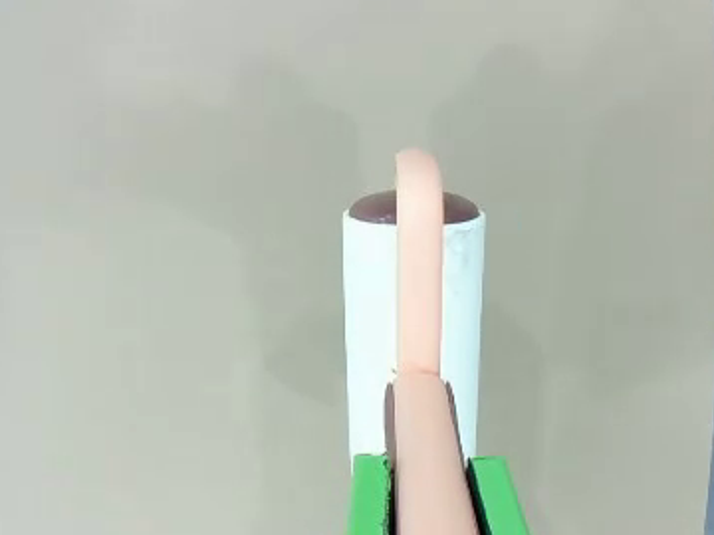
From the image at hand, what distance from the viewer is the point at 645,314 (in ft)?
1.011

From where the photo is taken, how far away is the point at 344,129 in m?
0.315

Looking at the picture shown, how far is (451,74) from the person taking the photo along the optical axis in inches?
12.08

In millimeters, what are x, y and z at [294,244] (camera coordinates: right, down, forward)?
(-28, -10, 323)

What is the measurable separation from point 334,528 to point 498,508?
0.231 meters

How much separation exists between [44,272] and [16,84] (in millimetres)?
96

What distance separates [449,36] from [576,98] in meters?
0.062

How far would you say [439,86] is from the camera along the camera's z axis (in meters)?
0.308

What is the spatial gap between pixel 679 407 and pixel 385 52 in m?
0.213

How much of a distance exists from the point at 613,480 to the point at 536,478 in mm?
38

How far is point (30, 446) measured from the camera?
1.152 ft

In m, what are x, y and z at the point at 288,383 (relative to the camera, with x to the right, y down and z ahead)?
(-0.032, 0.053, 0.330)

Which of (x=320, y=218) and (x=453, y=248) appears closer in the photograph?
(x=453, y=248)

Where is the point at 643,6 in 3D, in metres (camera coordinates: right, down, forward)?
(0.126, -0.120, 0.293)

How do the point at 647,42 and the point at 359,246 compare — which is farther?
the point at 647,42

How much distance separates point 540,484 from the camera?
0.322m

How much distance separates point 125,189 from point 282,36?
0.332ft

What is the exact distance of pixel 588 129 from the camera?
30.2cm

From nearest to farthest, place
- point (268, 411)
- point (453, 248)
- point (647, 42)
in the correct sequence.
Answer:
point (453, 248), point (647, 42), point (268, 411)

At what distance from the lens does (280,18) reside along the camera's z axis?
0.312 metres

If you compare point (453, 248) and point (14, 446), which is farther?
point (14, 446)

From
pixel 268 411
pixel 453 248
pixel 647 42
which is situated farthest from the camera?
pixel 268 411

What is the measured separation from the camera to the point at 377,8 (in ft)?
1.007
